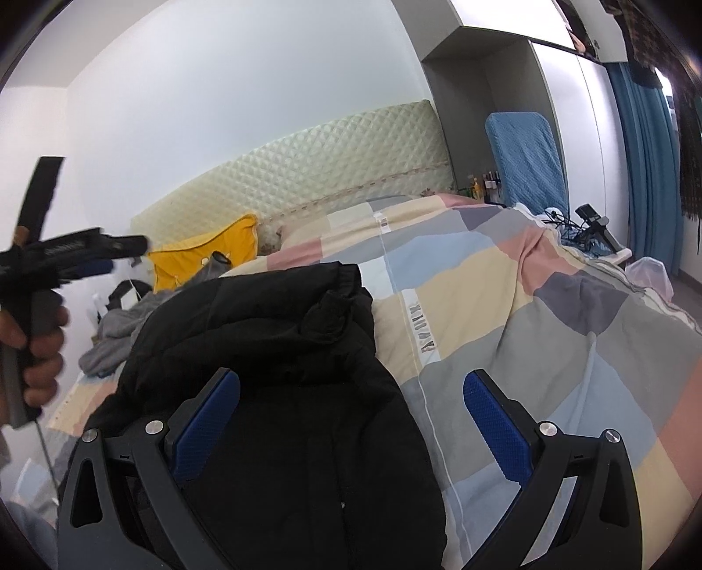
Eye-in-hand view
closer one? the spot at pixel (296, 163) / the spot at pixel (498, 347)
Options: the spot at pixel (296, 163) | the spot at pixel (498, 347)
the spot at pixel (498, 347)
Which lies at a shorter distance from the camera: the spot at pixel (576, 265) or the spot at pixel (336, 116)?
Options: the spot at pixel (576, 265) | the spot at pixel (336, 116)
the spot at pixel (576, 265)
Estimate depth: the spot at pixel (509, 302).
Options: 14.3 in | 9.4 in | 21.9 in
14.3 in
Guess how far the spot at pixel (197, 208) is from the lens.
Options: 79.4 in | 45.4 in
45.4 in
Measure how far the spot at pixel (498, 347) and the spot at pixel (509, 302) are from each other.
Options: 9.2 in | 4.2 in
4.2 in
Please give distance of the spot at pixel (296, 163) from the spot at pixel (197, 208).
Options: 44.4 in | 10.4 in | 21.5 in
21.5 in
